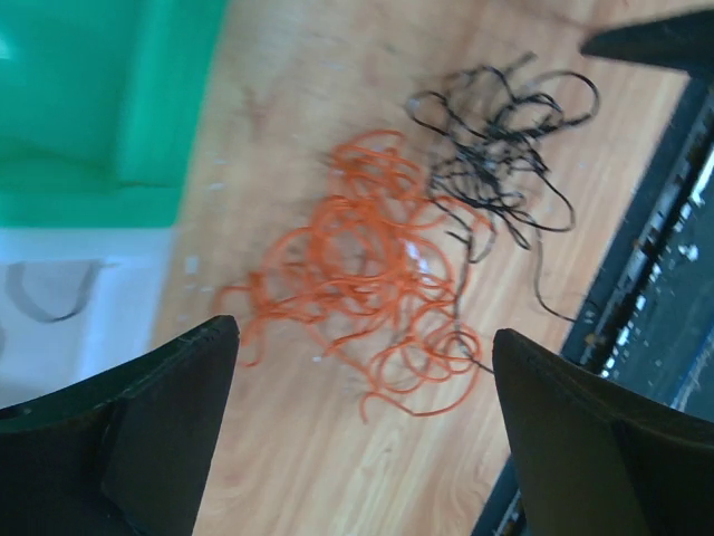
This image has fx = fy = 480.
Operator: For the spot at [514, 136] and the spot at [319, 498], which is farther from the camera?
Robot: The spot at [319, 498].
Operator: Distance between the spot at [319, 498] and the spot at [79, 232] please
No need to be exact.
Robot: 20 centimeters.
Operator: Going by depth from the camera, is the spot at [79, 232] the nearer one relative to the spot at [453, 493]? True or false?
Robot: True.
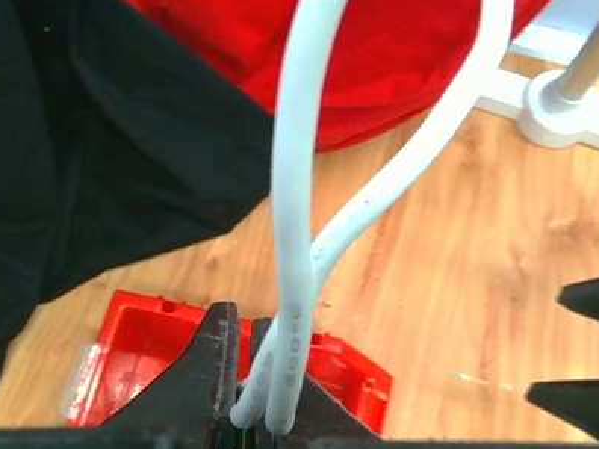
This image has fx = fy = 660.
Operator: For the spot at [338, 318] and the spot at [21, 301], which is farther from the camera?
Robot: The spot at [338, 318].
Operator: Distance between the spot at [209, 142] and the spot at [21, 301] please
No need to be exact.
Robot: 16 centimeters.
Operator: Going by depth from the camera, is the spot at [209, 142] the nearer one relative to the spot at [530, 145]? True or false?
Robot: True.
